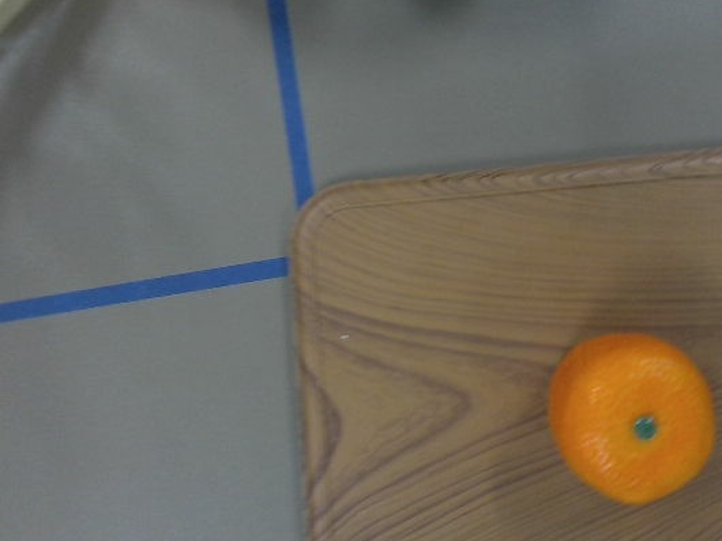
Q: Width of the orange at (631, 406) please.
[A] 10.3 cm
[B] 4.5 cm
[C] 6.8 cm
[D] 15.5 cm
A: [C]
